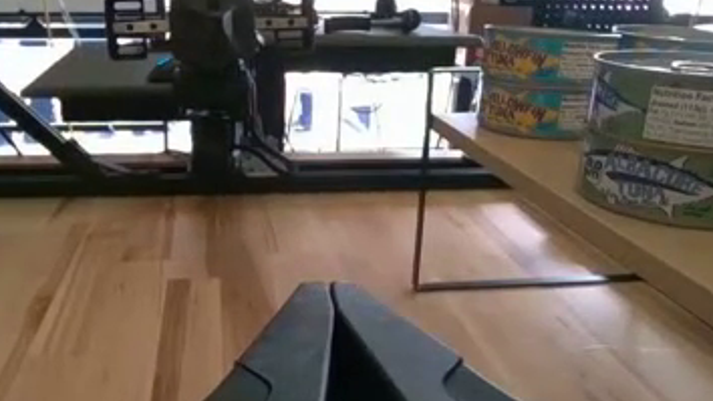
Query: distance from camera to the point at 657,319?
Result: 532 millimetres
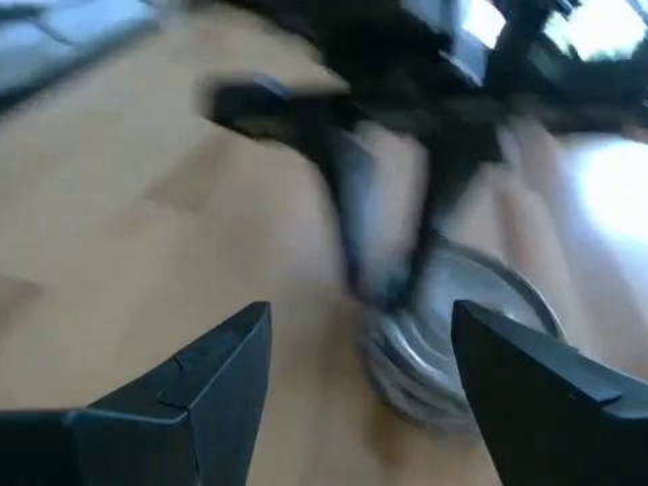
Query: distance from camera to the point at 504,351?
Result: 81 millimetres
